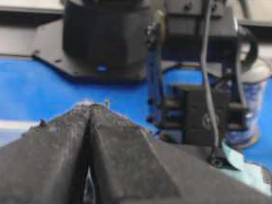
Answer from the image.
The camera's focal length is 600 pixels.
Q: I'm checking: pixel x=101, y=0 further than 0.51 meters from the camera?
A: Yep.
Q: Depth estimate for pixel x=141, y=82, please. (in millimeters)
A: 698
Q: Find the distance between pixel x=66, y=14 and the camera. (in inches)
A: 27.8
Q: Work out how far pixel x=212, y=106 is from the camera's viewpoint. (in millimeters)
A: 465
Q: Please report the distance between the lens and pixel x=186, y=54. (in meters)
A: 0.484
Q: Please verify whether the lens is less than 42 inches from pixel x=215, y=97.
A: Yep.
